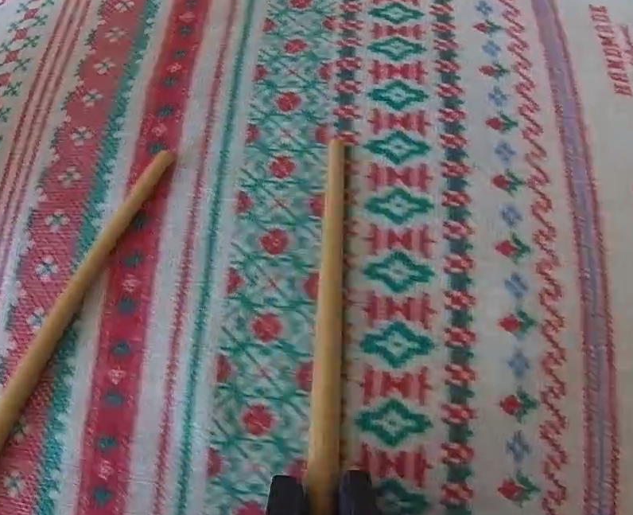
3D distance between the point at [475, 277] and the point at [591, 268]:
30mm.
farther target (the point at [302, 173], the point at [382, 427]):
The point at [302, 173].
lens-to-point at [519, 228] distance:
141mm.
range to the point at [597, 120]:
152mm.
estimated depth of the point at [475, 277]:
138mm.
